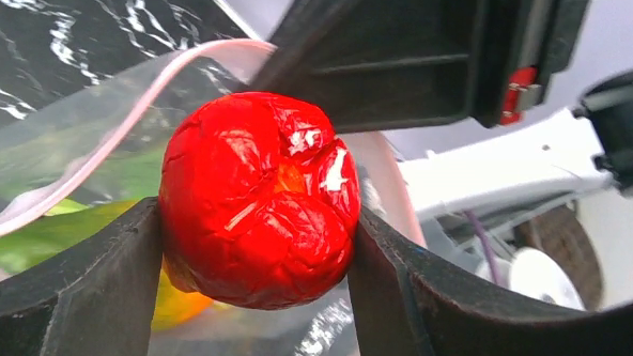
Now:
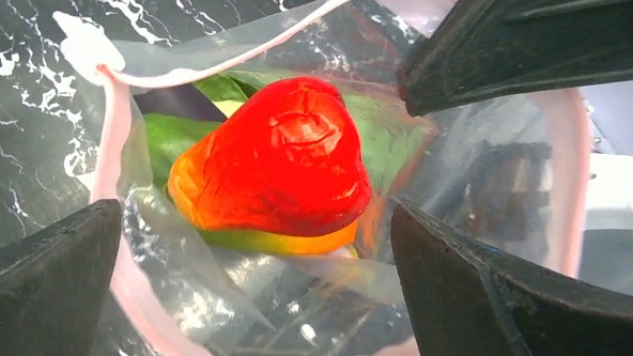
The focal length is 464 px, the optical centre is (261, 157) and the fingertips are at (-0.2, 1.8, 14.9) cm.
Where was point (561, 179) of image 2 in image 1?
[385, 191]
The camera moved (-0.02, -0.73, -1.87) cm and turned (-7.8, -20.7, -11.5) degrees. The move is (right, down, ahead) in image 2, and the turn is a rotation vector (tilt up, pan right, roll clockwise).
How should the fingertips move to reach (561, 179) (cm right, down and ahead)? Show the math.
In image 1: (385, 191)
Lens distortion: too large to triangulate
Depth ~ 15.3 cm
Right of the camera = (x - centre x) * depth / focal length = (561 - 261) * 15.3 / 464 = 9.9 cm
Down from the camera = (y - centre y) * depth / focal length = (179 - 157) * 15.3 / 464 = 0.7 cm
Offset = (right, down, depth) - fingertips = (9.9, 0.7, 15.3) - (-0.2, 1.8, 14.9) = (10.1, -1.1, 0.4) cm
Between the fingers? no
